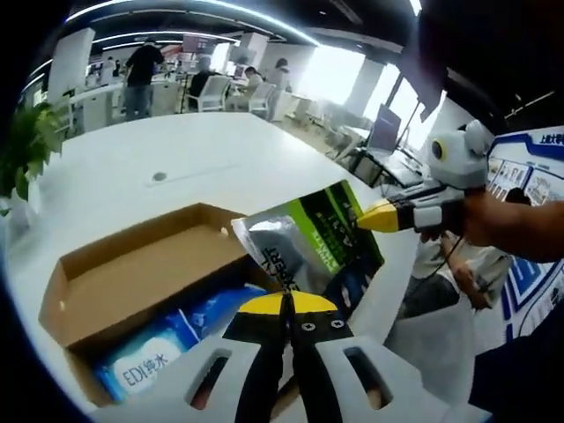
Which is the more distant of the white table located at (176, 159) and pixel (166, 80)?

Farther: pixel (166, 80)

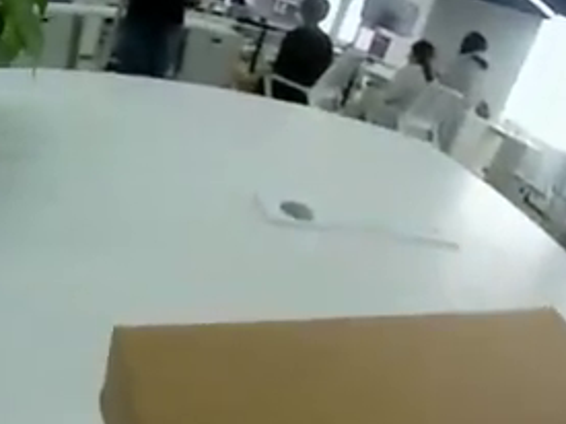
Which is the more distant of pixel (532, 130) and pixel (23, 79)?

Farther: pixel (532, 130)

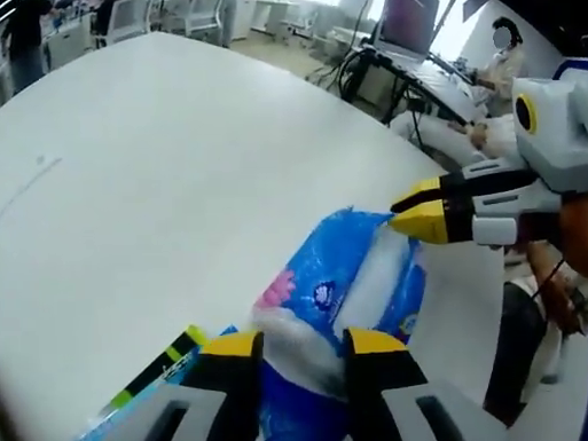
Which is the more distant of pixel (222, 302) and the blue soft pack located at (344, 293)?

Farther: pixel (222, 302)

